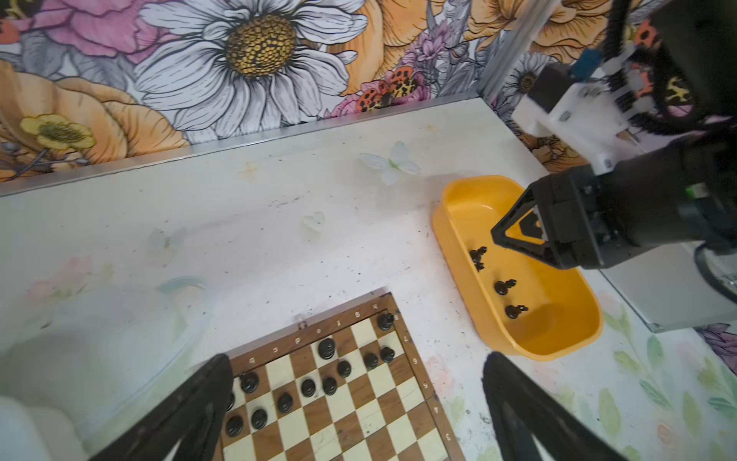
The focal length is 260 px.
Input: If a hook dragged the yellow tray @ (559, 325) horizontally until it reached the nearer side edge of the picture, would it move right or left?
1: left
2: right
Output: 2: right
Input: Cropping away the half of the image with the part of the yellow tray @ (559, 325), which half would be kept, right or left?
1: left
2: right
Output: 1: left
